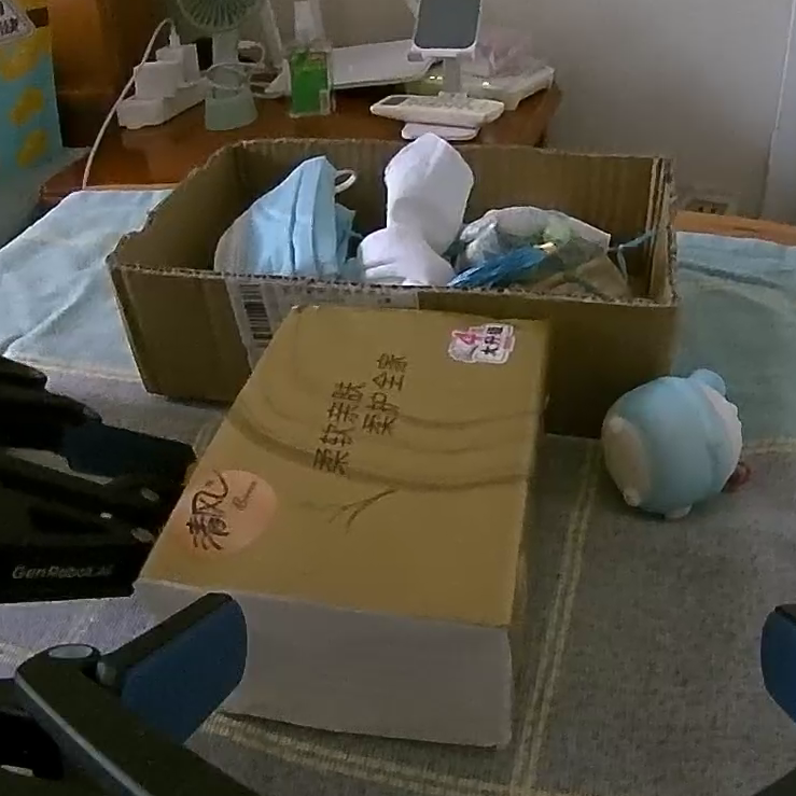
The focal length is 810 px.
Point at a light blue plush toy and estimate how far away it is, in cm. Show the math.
Location: (674, 433)
Edges: (612, 475), (737, 413)
Apparent span = sqrt((737 - 612)^2 + (475 - 413)^2) = 140 px
Real span: about 4.8 cm
Distance from the camera = focal length * real span / apparent span = 810 * 4.8 / 140 = 27.8 cm
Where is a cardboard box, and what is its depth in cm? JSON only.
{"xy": [358, 497], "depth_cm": 20.4}
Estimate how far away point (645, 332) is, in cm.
27.8
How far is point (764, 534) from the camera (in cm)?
26.5
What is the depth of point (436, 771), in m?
0.206
